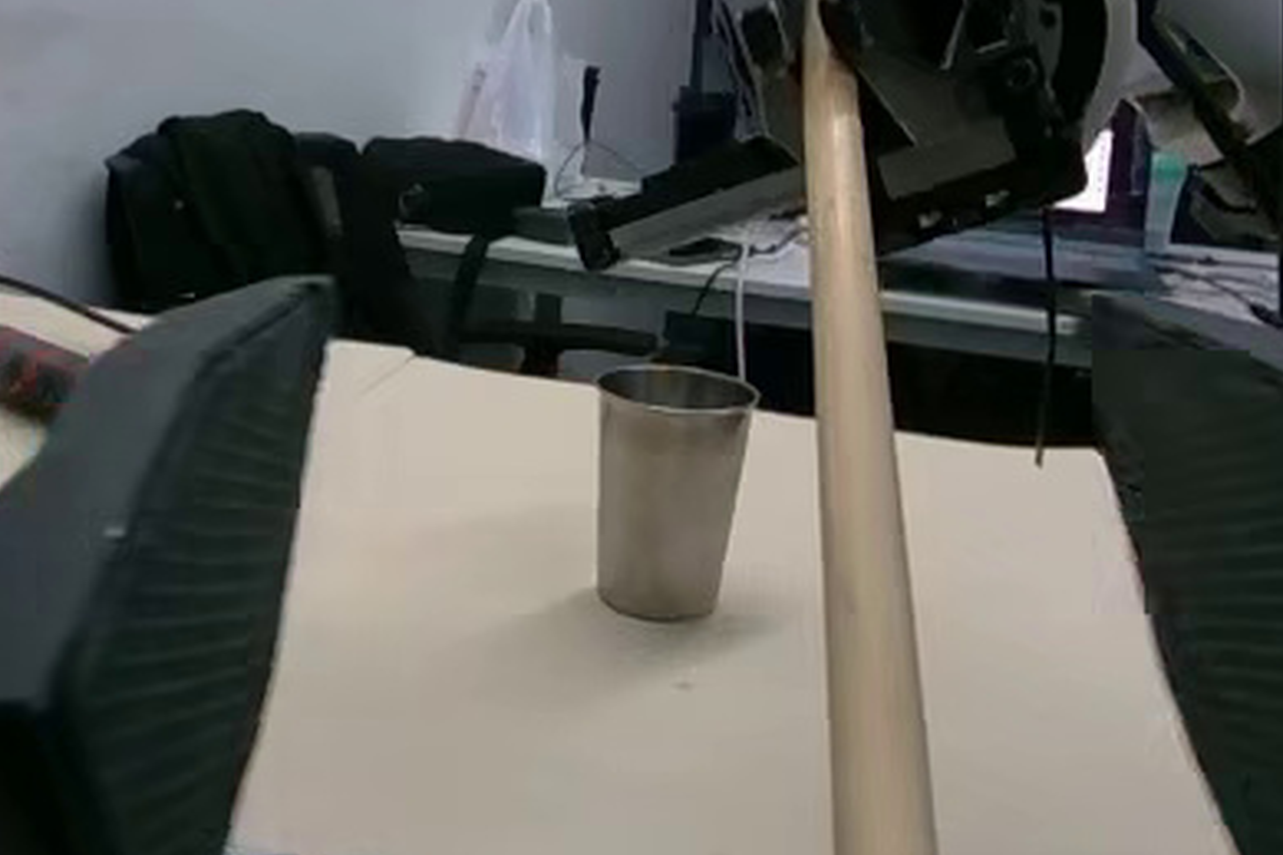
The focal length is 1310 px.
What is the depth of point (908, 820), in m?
0.09
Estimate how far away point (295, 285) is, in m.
0.10
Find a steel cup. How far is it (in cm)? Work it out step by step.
Position in the image: (671, 483)
Endpoints: (677, 368), (677, 618)
Size in pixels = 618 - 368 = 250 px
True size ≈ 9.8 cm
Distance = focal length · true size / size in pixels = 1310 · 9.8 / 250 = 51.4 cm
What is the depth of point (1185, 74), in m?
0.27
